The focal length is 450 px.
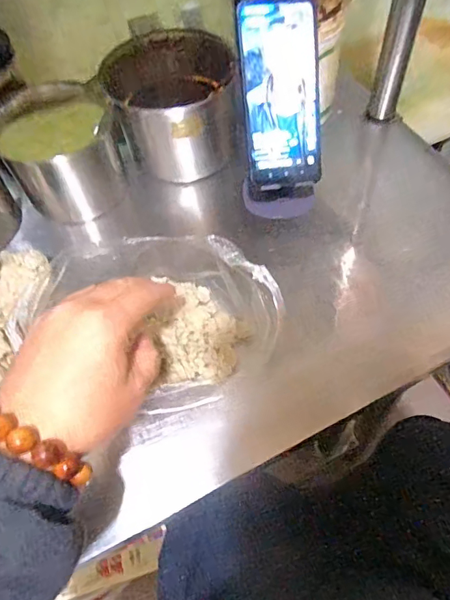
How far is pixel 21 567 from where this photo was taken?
22.6 centimetres

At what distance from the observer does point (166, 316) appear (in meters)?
0.443

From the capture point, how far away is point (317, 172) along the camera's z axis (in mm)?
495

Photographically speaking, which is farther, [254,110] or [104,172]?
[104,172]

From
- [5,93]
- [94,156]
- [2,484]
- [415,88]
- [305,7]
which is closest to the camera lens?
[2,484]

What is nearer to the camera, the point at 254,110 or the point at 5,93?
the point at 254,110

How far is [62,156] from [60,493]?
15.41 inches

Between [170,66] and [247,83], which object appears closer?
[247,83]

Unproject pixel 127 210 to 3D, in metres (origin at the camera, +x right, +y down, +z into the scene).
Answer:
(-0.127, -0.115, 0.611)

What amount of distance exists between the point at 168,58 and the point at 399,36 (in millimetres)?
278

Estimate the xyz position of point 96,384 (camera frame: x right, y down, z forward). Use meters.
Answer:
(-0.078, 0.052, 0.277)

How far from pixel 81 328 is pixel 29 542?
0.121 m

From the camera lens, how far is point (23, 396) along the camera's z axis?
271mm

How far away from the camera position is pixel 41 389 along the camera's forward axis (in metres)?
0.273

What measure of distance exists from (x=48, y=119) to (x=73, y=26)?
233 millimetres

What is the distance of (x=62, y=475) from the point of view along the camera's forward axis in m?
0.252

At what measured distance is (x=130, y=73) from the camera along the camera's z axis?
58.7 cm

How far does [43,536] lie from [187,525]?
1.401 ft

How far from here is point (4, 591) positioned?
221 millimetres

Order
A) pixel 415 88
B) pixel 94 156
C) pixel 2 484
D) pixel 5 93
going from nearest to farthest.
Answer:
1. pixel 2 484
2. pixel 94 156
3. pixel 5 93
4. pixel 415 88

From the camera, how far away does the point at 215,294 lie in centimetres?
47.4

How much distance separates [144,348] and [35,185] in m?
0.293

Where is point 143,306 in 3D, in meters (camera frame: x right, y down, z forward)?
(-0.056, 0.005, 0.315)
